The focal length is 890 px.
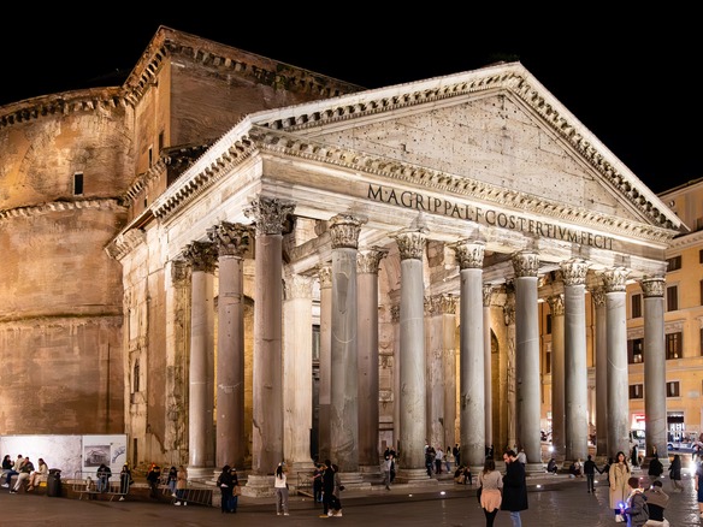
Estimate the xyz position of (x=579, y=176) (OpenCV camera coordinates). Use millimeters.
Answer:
(6497, -2486, 25177)

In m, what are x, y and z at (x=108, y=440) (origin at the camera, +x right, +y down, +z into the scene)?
(-6.42, 4.70, 23.71)

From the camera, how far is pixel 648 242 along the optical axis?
27.1 metres

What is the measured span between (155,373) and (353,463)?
8.21 meters

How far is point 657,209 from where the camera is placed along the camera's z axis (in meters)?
26.7

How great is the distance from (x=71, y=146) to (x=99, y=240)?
347 centimetres

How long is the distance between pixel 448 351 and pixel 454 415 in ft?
6.83

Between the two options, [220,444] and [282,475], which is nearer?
[282,475]

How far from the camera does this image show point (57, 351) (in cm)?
2932

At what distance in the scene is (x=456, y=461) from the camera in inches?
1043

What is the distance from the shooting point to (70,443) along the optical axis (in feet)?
76.8

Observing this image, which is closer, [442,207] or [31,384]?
[442,207]

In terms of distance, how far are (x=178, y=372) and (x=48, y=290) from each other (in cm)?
817

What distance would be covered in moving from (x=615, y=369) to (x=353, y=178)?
34.8ft

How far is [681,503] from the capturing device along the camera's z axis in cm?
1817

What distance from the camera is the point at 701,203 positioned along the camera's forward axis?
131ft

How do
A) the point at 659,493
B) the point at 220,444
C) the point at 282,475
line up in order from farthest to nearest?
the point at 220,444 → the point at 282,475 → the point at 659,493

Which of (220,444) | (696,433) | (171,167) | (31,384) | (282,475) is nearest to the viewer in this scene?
(282,475)

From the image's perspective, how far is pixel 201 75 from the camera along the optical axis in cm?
2644

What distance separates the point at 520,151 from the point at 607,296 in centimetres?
575

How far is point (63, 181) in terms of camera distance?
30.4m

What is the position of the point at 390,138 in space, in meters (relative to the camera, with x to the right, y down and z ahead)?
(0.93, -2.95, 21.01)
